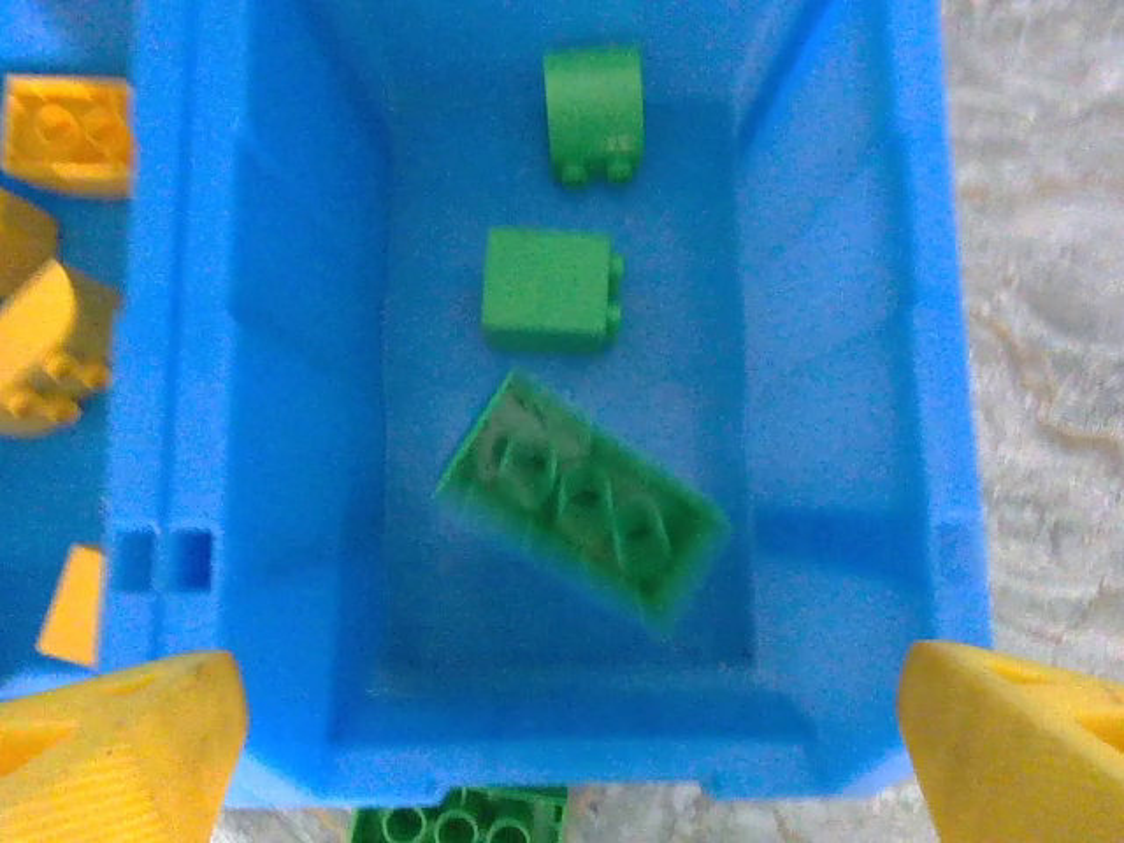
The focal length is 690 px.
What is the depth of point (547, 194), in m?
0.246
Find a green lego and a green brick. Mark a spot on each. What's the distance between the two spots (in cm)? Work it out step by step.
Green lego: pixel (552, 281), depth ~ 21.4 cm
Green brick: pixel (497, 815), depth ~ 20.8 cm
Offset in the image plane ~ 16.5 cm
Depth offset = 21.4 - 20.8 = 0.6 cm
Distance = sqrt(offset in the image plane**2 + depth offset**2) = sqrt(16.5**2 + 0.6**2) = 16.5 cm
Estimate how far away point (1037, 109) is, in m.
0.256
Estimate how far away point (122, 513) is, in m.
0.125
